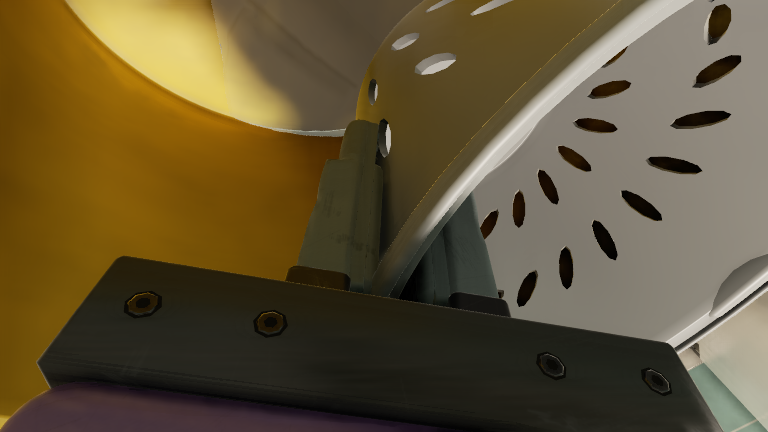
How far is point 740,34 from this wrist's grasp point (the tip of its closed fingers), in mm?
139

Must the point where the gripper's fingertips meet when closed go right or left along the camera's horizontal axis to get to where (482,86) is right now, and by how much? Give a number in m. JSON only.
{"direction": "right", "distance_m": 0.019}

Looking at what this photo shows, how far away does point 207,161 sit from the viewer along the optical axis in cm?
28.4

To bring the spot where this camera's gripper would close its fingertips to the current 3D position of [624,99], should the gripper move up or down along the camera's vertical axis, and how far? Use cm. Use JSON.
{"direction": "up", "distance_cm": 4.1}

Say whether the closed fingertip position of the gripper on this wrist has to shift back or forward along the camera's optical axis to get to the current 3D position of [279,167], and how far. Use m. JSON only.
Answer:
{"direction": "forward", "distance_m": 0.172}

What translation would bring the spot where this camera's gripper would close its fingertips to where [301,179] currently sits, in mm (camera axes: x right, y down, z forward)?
(-66, -8, 171)

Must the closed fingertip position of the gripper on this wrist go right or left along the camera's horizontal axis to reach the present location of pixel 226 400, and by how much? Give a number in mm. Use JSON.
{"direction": "left", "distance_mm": 23}

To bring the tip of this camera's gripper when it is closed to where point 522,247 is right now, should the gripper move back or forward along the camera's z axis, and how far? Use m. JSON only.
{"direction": "forward", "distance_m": 0.101}

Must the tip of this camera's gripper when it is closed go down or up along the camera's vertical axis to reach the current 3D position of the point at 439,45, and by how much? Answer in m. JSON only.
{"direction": "up", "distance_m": 0.033}

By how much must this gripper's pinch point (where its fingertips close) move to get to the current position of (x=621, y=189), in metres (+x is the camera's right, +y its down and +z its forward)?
(0.130, 0.005, 0.082)

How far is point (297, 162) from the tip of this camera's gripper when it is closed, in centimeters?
20.1

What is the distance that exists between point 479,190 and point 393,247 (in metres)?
0.202

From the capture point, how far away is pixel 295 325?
6.1cm

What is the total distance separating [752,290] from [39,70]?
0.364 metres

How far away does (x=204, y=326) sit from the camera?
5.8 centimetres

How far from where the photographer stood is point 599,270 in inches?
9.32

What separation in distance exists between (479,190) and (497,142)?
20.9 centimetres

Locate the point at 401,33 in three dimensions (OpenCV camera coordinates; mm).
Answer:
(7, -75, 173)

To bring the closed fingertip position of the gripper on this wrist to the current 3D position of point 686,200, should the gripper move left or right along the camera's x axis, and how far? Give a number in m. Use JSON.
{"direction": "right", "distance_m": 0.151}

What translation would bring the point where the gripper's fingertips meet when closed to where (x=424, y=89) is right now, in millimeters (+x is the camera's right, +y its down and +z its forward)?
(9, -17, -32)
